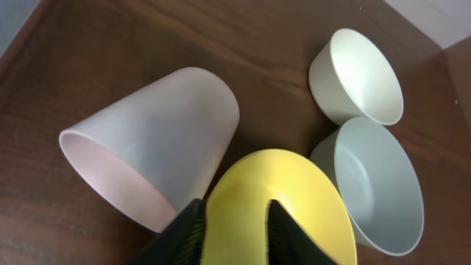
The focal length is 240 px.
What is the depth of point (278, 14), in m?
0.299
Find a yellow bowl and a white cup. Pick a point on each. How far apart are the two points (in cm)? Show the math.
Yellow bowl: at (274, 175), depth ~ 18.9 cm
White cup: at (354, 83), depth ~ 31.8 cm
Gap in the image plane ~ 16.3 cm
Depth gap = 31.8 - 18.9 = 12.9 cm
Distance = sqrt(gap in the image plane**2 + depth gap**2) = sqrt(16.3**2 + 12.9**2) = 20.8 cm
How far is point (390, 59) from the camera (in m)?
0.412
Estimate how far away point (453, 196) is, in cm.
35.3
